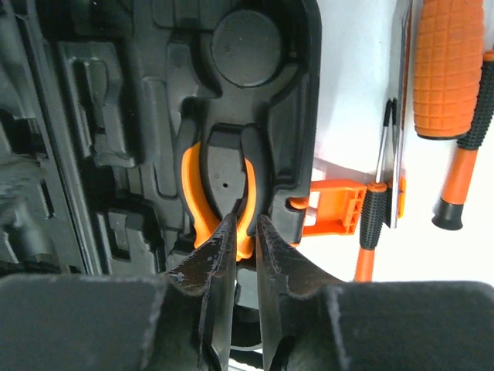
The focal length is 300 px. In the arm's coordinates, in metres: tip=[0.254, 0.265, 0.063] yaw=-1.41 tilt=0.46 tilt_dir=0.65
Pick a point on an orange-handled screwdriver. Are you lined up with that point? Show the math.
Orange-handled screwdriver: pixel (455, 192)
Spot straight below the gripper: (255, 194)
Error right in the picture ≈ 0.111 m
Error up in the picture ≈ 0.002 m
Picture right, in the arm's axes = (cos(yaw), sin(yaw)) = (cos(-1.41), sin(-1.41)) = (0.160, -0.987)
Picture up, in the arm's axes = (-sin(yaw), cos(yaw)) = (0.987, 0.160)
Move = error right * picture right + error up * picture up = 0.111 * (0.160, -0.987) + 0.002 * (0.987, 0.160) = (0.020, -0.109) m
New position = tip + move = (0.254, 0.265) + (0.020, -0.109) = (0.274, 0.156) m
Length of the move = sqrt(0.020^2 + (-0.109)^2) = 0.111 m
Lined up (within 0.02 m)? 0.111 >= 0.02, so no
